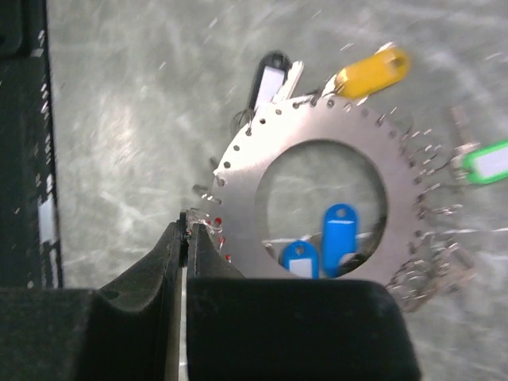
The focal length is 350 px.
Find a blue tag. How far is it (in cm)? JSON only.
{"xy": [341, 221], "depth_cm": 22.0}
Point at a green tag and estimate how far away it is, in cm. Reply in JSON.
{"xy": [502, 159], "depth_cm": 21.3}
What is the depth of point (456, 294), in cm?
22.0
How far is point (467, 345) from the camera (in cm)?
21.9
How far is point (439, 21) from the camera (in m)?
0.219
